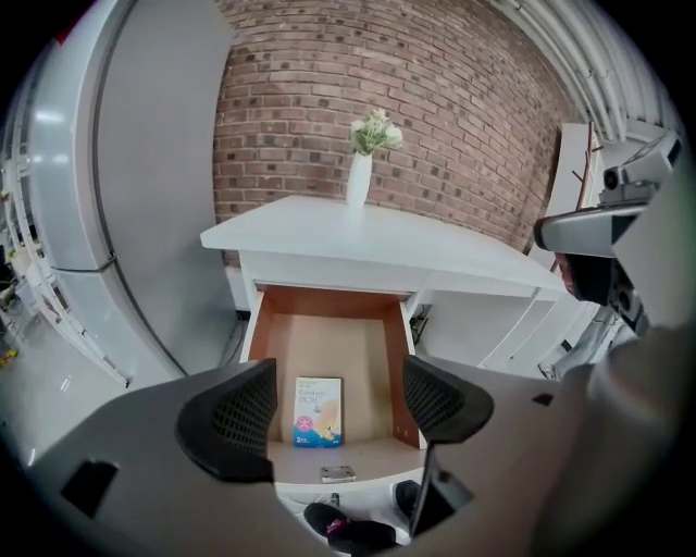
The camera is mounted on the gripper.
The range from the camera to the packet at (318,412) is 26.0 centimeters.
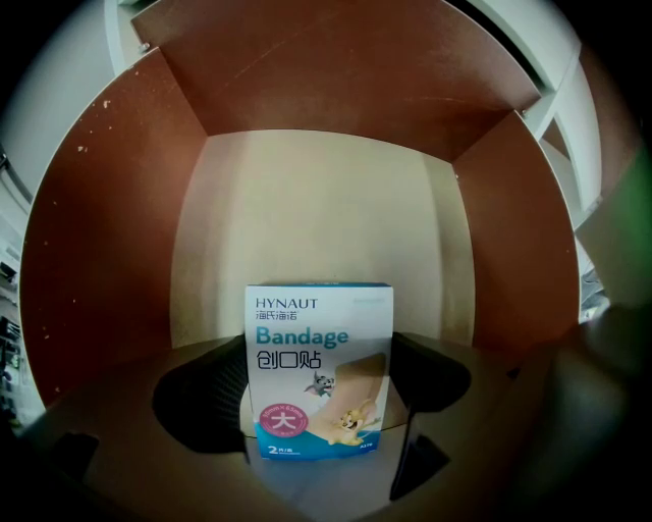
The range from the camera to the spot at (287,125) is 11.0 centimeters.
